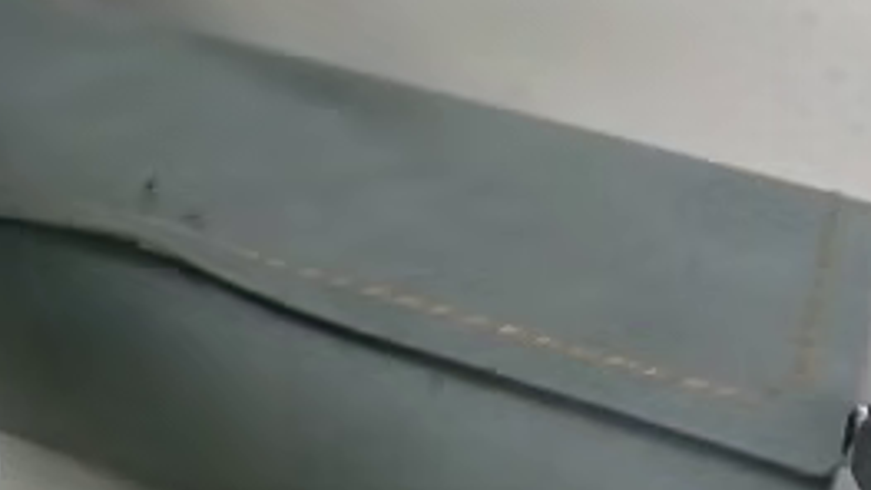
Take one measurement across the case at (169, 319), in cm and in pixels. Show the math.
Physical size ≈ 5.2 cm
Edge pixels: (124, 473), (251, 48)
Size in the image = √((251 − 124)² + (473 − 48)²) = 444 px
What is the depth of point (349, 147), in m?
0.142
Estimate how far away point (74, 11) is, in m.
0.161
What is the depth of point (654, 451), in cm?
11.7
